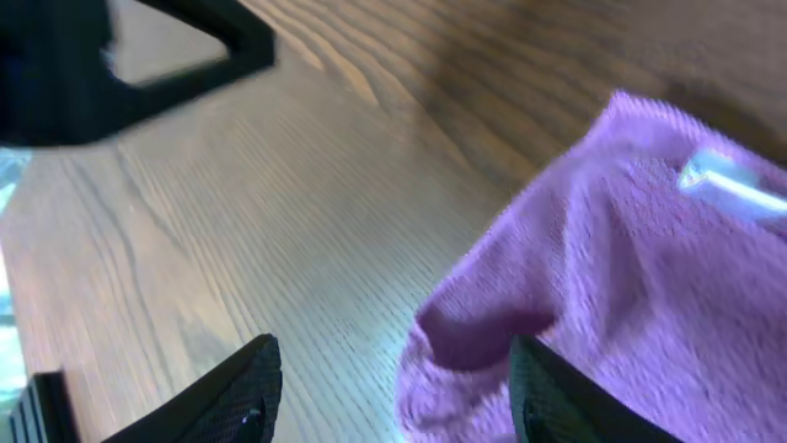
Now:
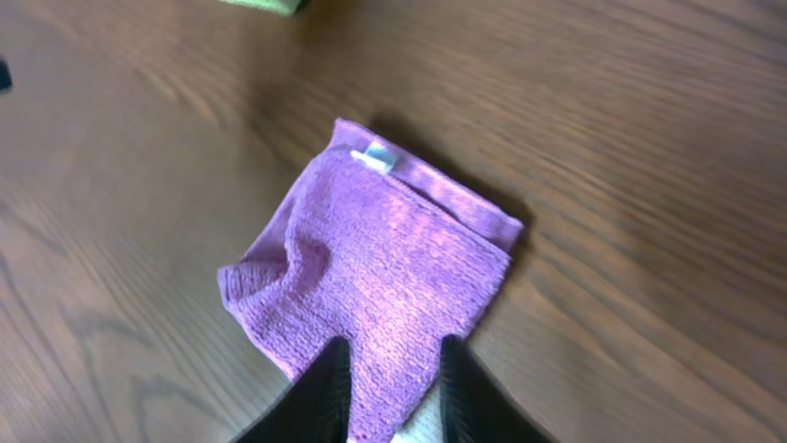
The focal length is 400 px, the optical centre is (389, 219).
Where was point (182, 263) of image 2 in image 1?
[318, 296]
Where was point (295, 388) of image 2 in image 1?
on the gripper
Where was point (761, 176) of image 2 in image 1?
out of view
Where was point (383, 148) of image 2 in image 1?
[728, 161]
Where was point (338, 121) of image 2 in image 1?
[618, 98]
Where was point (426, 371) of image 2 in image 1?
out of view
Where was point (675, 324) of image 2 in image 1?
out of view
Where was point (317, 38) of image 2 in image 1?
out of view
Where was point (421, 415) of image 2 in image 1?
out of view
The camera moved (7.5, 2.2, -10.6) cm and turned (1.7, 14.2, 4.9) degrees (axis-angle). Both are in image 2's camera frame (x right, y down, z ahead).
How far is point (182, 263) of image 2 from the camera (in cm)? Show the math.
In image 1: (318, 296)
Lens distortion: small
With the camera's turn undone = (318, 296) rotated by (-1.7, -14.2, -4.9) degrees = (216, 326)
Disparity in y = 326 − 263 = 63 px
Pixels from centre = 326 − 219 = 107 px
Depth = (focal length × move down − pixels from centre × move ahead) ÷ disparity = (400 × 2.2 − 107 × (-10.6)) ÷ 63 = (880 − (-1134.2)) ÷ 63 = 2014.2 ÷ 63 = 32.0 cm
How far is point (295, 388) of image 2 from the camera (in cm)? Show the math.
In image 1: it moves with the camera, so can't triangulate
Depth by eye ≈ 6.7 cm
